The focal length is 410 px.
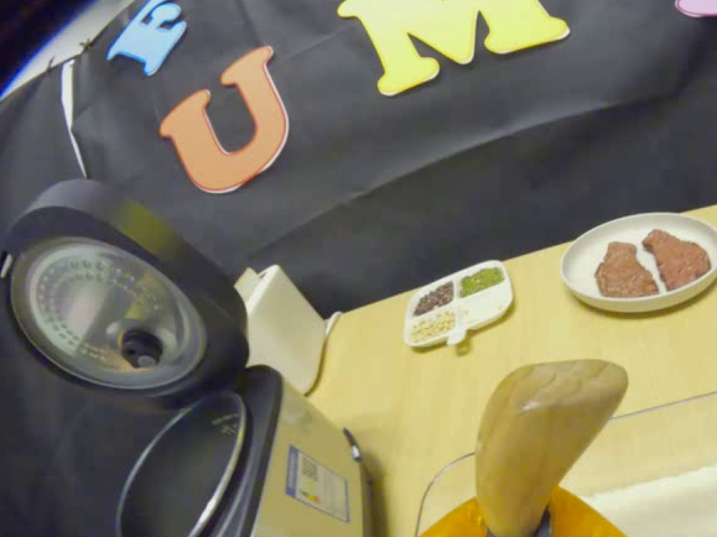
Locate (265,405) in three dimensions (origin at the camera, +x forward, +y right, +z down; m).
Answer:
(0.267, -0.073, 0.104)

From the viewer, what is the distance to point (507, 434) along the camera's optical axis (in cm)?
7.9

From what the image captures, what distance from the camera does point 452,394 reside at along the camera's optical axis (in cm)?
39.4

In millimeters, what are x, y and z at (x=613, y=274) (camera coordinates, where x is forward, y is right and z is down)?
(391, 291, -1)

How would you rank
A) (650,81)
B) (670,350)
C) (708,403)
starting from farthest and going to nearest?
1. (650,81)
2. (670,350)
3. (708,403)

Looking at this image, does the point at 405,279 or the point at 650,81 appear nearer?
the point at 650,81

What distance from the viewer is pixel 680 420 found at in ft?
0.657

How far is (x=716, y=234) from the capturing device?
1.061 feet

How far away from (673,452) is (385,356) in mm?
396

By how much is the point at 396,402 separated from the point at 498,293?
0.210 metres

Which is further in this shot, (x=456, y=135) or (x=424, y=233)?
(x=424, y=233)

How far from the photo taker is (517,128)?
60.5 centimetres

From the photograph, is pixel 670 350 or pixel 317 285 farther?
pixel 317 285

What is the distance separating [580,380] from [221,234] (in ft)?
2.648

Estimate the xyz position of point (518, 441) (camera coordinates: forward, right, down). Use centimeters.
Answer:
(7.7, 3.4, 4.5)

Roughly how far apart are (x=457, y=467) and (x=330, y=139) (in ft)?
2.108

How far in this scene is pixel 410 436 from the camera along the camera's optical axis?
0.372 metres

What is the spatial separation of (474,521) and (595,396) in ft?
0.218

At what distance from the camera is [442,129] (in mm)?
652

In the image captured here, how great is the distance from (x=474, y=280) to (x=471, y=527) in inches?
19.67

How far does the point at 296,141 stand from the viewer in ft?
2.380

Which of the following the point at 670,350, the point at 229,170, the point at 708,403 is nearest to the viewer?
the point at 708,403

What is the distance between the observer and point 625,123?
0.524 metres
